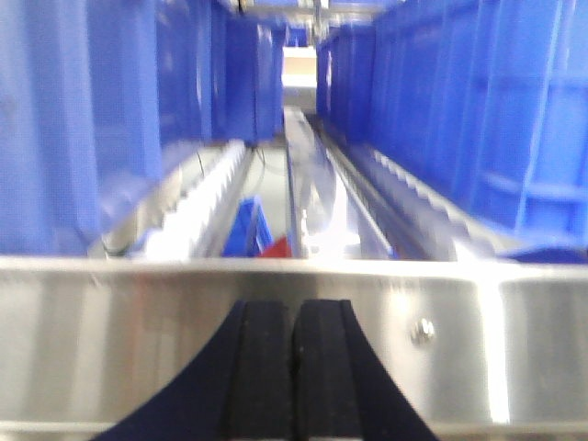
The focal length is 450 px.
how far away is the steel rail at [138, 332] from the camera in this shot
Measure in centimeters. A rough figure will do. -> 19
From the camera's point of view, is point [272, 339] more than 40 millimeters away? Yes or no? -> Yes
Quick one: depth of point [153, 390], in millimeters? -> 191
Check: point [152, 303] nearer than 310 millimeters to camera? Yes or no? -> Yes
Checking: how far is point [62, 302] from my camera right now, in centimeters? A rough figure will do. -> 19
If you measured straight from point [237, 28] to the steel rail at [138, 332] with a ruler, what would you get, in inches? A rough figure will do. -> 21
